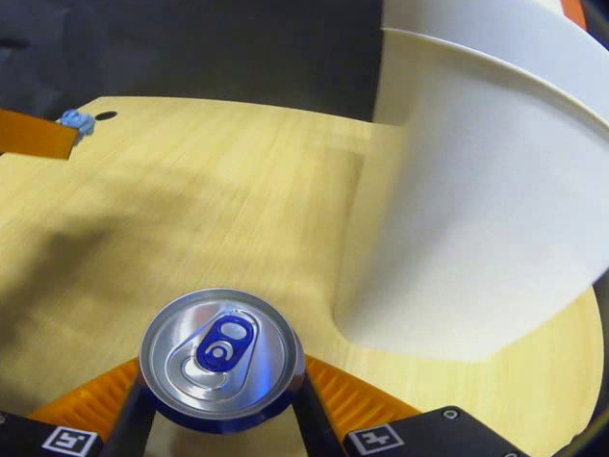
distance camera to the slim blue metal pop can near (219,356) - 10.8 cm
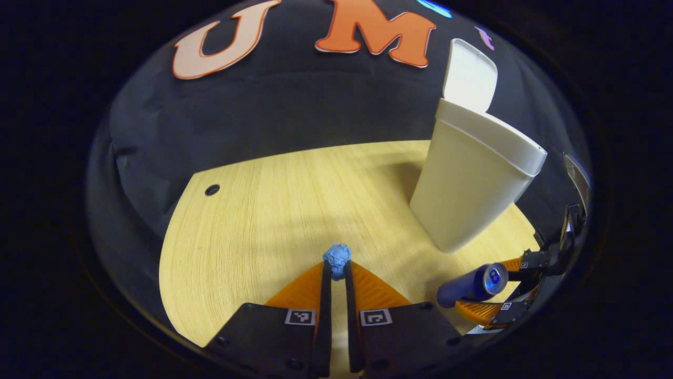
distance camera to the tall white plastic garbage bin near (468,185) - 20.2 cm
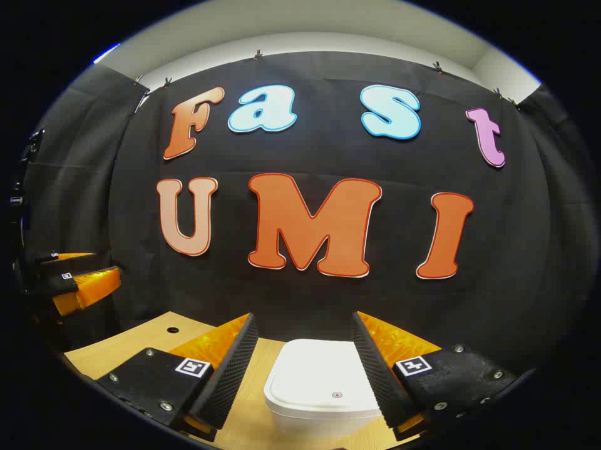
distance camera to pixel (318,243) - 54.7 cm
